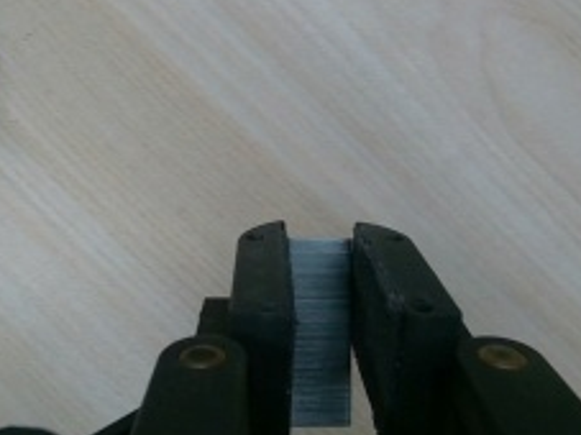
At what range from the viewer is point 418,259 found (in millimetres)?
89

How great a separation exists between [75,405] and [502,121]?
13.8cm

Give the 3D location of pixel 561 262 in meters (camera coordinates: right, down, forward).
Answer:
(0.073, 0.012, 0.152)

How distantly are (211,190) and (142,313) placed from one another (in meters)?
0.038

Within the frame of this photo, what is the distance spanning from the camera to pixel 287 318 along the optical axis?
7.4 cm

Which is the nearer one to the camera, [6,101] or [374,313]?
[374,313]

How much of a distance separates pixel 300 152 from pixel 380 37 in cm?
3.9

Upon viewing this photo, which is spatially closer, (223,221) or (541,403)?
(541,403)

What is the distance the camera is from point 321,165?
0.152m

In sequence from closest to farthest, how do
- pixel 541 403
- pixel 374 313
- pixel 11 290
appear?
1. pixel 541 403
2. pixel 374 313
3. pixel 11 290

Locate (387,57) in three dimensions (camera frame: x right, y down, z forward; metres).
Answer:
(0.026, -0.044, 0.155)

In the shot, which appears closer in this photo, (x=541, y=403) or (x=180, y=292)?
(x=541, y=403)

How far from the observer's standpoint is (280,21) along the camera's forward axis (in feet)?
0.508

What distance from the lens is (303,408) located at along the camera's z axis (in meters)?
0.098

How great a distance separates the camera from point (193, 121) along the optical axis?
152 millimetres

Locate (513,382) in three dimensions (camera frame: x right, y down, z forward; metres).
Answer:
(0.027, 0.020, 0.067)

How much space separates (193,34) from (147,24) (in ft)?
0.043

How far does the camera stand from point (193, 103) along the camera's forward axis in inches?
5.99

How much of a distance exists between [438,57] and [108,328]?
4.57 inches

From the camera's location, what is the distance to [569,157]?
0.154m

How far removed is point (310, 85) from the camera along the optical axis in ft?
0.504

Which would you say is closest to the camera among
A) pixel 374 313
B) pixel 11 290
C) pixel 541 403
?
pixel 541 403

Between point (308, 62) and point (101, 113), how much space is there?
5.8cm
